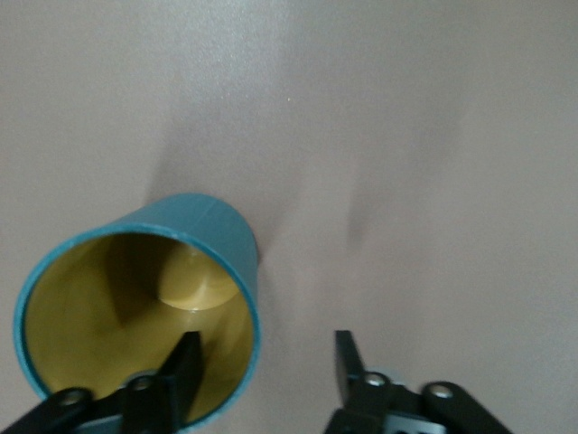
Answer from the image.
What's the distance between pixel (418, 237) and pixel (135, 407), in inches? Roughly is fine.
7 inches or so.
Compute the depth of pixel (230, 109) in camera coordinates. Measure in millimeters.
192 millimeters from the camera.
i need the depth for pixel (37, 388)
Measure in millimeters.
Estimated at 120 millimeters.
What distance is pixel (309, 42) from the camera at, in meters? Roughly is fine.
Close to 0.19 meters.
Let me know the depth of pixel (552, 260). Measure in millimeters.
210 millimeters or so.
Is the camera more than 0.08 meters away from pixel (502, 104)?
yes
